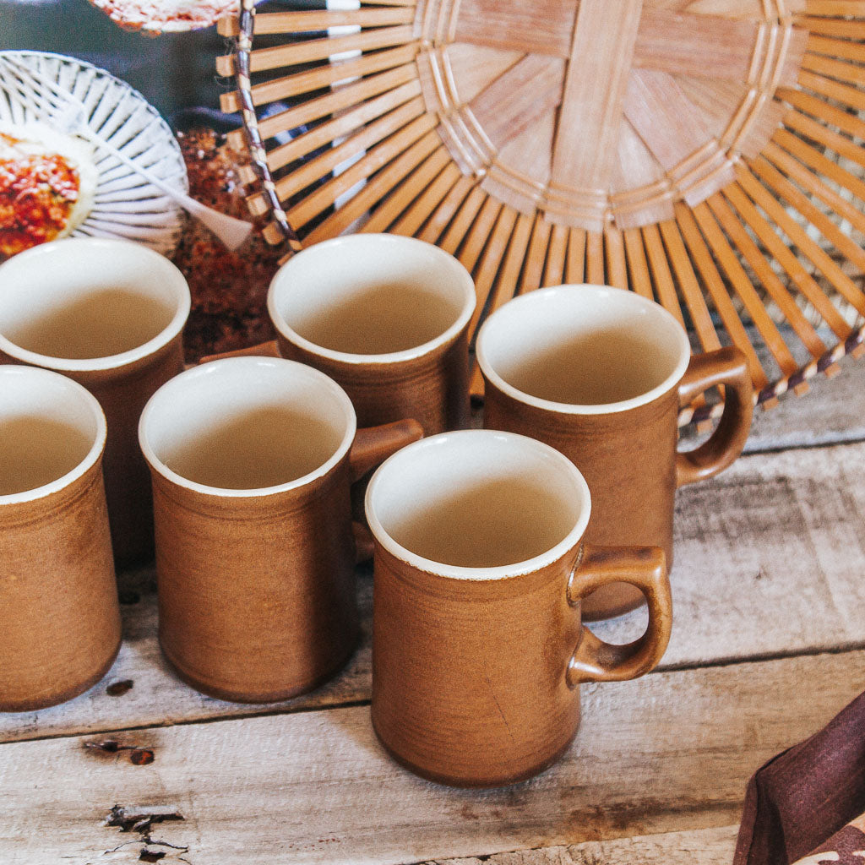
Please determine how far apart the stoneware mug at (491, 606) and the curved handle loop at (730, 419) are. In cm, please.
17.7
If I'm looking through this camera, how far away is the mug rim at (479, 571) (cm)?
64.6
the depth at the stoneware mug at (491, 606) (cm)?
65.6
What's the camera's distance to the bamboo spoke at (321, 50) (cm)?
81.1
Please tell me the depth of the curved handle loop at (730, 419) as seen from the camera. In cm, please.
77.9
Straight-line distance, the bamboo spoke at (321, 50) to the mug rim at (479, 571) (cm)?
27.7
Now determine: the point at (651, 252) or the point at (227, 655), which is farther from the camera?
point at (651, 252)
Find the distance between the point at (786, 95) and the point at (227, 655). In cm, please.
34.4
